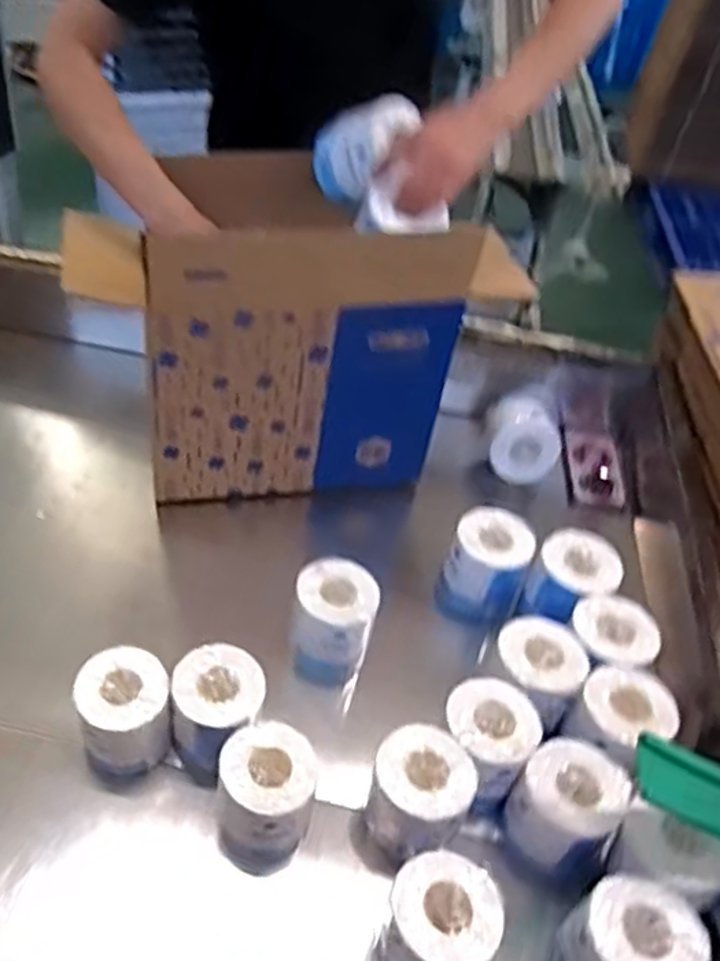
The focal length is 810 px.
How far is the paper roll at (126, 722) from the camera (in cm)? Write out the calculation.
Endpoints: (120, 645), (120, 782)
Actual size ≈ 15.0 cm
Apparent size = 782 − 645 = 137 px
Distance from the camera = focal length × actual size / apparent size = 810 × 15.0 / 137 = 88.7 cm
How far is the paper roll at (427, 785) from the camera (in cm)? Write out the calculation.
Endpoints: (405, 725), (404, 862)
Actual size ≈ 14.2 cm
Apparent size = √((405 − 404)² + (862 − 725)²) = 137 px
Distance from the camera = focal length × actual size / apparent size = 810 × 14.2 / 137 = 84.0 cm
